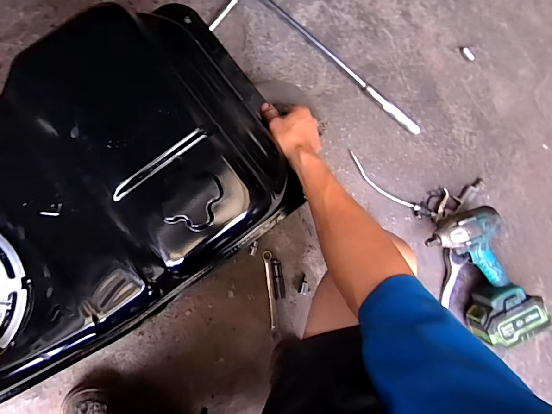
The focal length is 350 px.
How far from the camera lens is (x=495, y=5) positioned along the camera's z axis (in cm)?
84.4

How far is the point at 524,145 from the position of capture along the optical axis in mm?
820

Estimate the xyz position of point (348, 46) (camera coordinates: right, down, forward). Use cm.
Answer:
(15.6, -34.9, 76.8)

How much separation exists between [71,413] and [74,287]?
356mm

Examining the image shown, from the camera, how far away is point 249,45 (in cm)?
75.9

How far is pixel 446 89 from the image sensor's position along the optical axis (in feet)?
2.616

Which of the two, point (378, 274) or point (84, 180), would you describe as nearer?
point (378, 274)

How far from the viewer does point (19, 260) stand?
1.285ft

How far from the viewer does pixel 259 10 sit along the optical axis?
75.5 cm

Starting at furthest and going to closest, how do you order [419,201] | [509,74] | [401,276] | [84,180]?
1. [509,74]
2. [419,201]
3. [84,180]
4. [401,276]

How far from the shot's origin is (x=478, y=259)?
696 mm

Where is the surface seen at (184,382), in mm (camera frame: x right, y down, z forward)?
(-181, 346, 686)

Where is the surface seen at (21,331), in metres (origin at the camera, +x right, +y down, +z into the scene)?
(-0.293, 0.144, 0.393)

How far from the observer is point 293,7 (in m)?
0.755

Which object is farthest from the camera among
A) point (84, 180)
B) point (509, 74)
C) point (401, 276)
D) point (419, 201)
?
point (509, 74)

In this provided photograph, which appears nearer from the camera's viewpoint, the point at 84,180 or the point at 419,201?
the point at 84,180

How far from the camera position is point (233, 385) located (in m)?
0.705

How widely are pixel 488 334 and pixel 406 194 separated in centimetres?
30.6

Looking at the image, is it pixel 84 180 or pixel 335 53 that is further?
pixel 335 53

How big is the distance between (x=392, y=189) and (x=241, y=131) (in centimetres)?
40.6

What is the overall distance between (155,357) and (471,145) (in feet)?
2.627

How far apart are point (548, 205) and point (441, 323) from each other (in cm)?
70.3

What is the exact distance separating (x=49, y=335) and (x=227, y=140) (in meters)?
0.311
